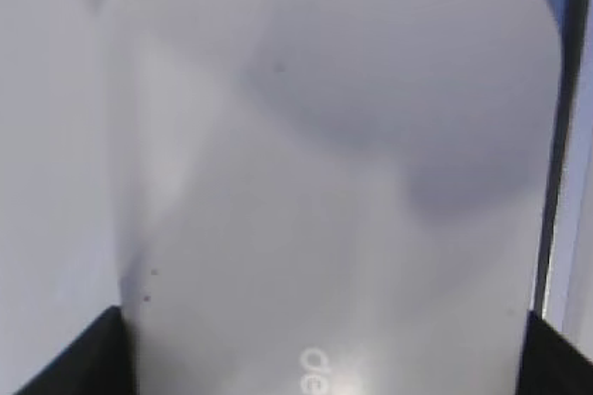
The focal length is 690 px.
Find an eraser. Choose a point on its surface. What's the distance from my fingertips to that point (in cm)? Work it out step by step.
Where the fingertips would meet: pixel (317, 349), depth ≈ 12.1 cm
Eraser: pixel (329, 244), depth ≈ 9.9 cm
Forward = object depth − fingertip depth = 9.9 − 12.1 = -2.2 cm
Right of the fingertips ≈ 0.2 cm
Down from the fingertips ≈ -2.0 cm
Total distance = √(forward² + right² + down²) = √((-2.2)² + 0.2² + (-2.0)²) = 3.0 cm
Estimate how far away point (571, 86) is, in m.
0.138
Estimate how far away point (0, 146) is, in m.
0.136
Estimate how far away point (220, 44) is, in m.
0.090
